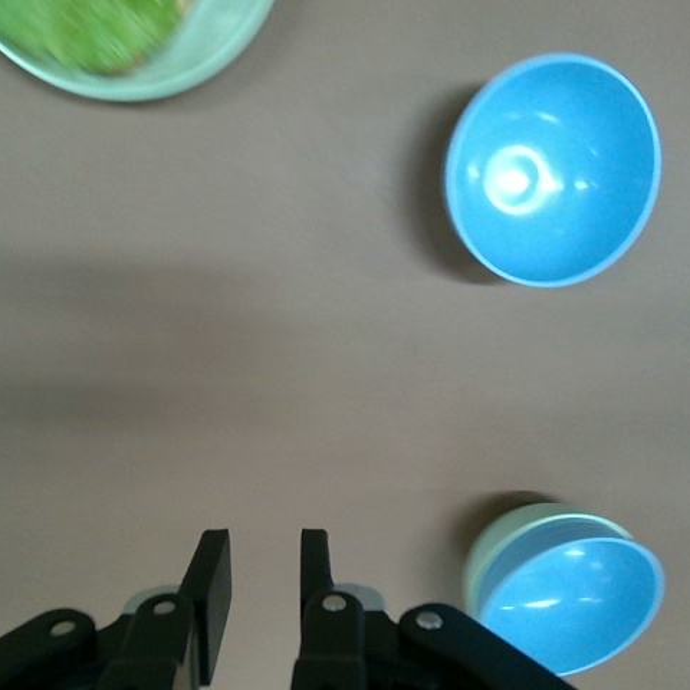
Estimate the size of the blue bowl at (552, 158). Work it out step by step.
Actual size ~ 13.4 cm
Opposite edges: (458, 122), (647, 217)
Size in pixels = sqrt((647 - 458)**2 + (217 - 122)**2) = 212 px
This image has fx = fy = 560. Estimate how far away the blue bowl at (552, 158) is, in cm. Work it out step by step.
Depth = focal length * actual size / size in pixels = 560 * 13.4 / 212 = 35.4 cm
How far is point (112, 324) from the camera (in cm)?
38.5
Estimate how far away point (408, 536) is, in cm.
44.5
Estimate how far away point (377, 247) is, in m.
0.39
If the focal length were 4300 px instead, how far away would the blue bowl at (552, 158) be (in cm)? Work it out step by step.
Depth = focal length * actual size / size in pixels = 4300 * 13.4 / 212 = 271.8 cm
